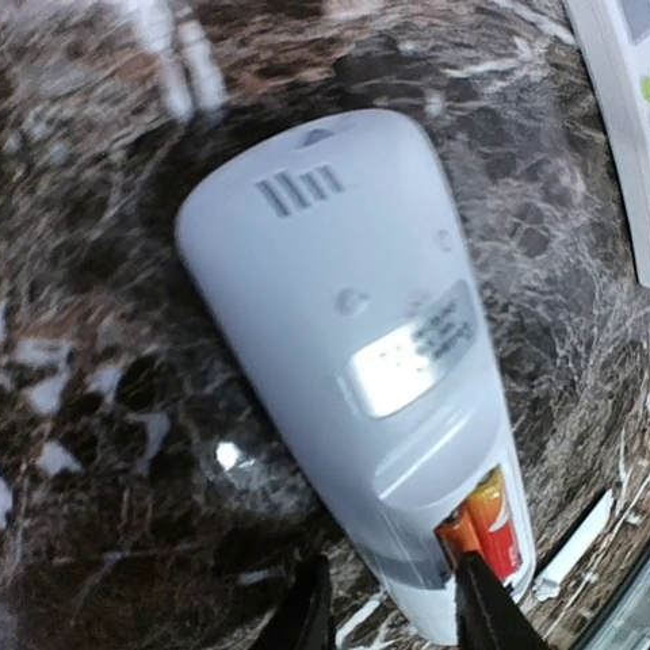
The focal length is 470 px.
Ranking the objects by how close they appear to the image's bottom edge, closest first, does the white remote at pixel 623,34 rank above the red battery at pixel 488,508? No
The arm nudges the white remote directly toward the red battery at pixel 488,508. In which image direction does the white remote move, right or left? Left
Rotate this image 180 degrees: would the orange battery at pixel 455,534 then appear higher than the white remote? Yes
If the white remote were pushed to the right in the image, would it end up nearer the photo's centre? No
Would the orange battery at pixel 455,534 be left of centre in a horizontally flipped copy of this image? Yes
